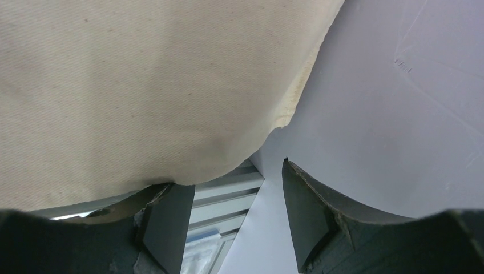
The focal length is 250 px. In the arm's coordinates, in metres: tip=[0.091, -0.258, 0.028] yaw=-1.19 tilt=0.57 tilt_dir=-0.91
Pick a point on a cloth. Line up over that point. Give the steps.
Cloth: pixel (152, 85)
Spot straight below the gripper: (236, 164)
Error right in the image ~ -0.035 m
Error up in the image ~ 0.060 m
Image right, in the arm's axes = (cos(yaw), sin(yaw)) = (cos(-1.19), sin(-1.19)) = (0.372, -0.928)
Image up, in the arm's axes = (-sin(yaw), cos(yaw)) = (0.928, 0.372)
Move = error right * image right + error up * image up = -0.035 * (0.372, -0.928) + 0.060 * (0.928, 0.372) = (0.043, 0.055) m
Goal = tip + move = (0.091, -0.258) + (0.043, 0.055) = (0.134, -0.203) m
Distance to move = sqrt(0.043**2 + 0.055**2) = 0.070 m
Lined up already (within 0.02 m)? 0.070 >= 0.02, so no
